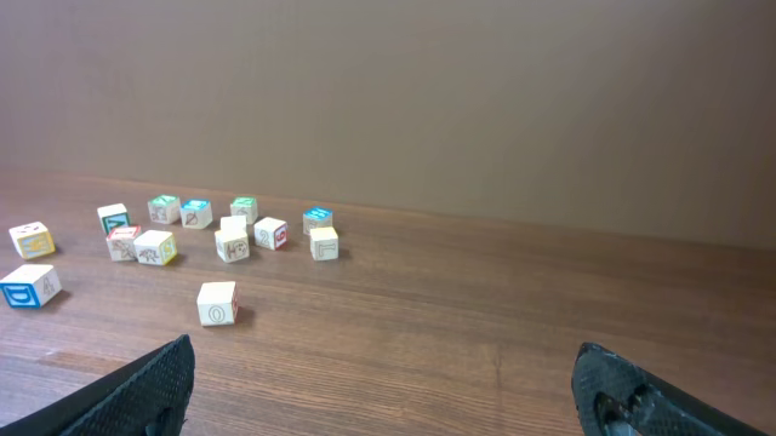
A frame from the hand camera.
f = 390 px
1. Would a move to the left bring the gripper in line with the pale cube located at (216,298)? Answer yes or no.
yes
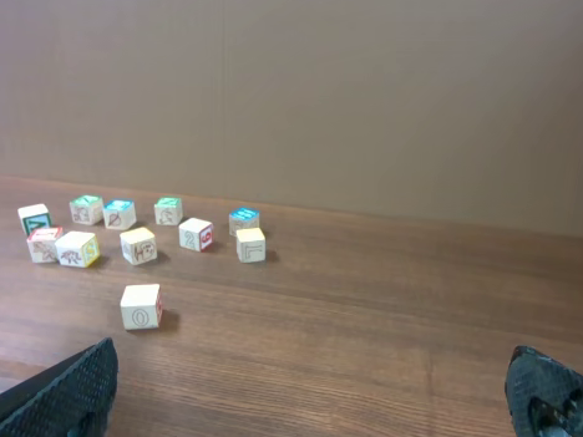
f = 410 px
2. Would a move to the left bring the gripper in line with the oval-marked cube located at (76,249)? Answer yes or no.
yes
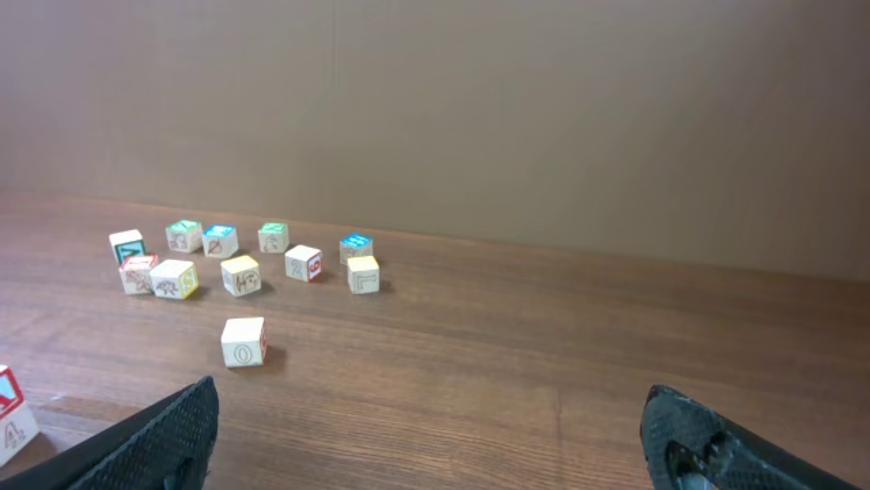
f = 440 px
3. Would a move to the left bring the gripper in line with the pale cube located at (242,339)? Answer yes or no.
yes
